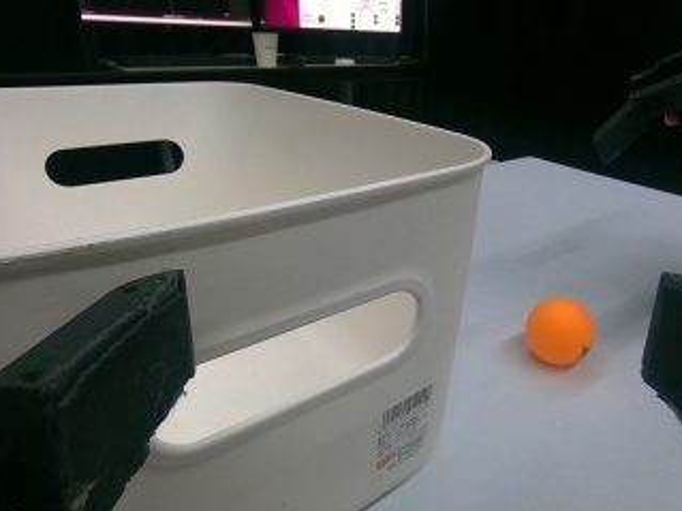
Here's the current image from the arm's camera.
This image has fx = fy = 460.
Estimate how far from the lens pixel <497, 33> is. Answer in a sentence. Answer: The camera is separated from pixel <497, 33> by 107.7 centimeters.
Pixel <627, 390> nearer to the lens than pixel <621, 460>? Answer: No.
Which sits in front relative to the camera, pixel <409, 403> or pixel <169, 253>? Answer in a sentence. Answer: Comparing how far pixel <409, 403> and pixel <169, 253> are from the camera, the nearer is pixel <169, 253>.
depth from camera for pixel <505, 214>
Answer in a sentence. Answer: The distance from the camera to pixel <505, 214> is 51.2 centimeters.
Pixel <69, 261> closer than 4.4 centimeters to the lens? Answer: No.
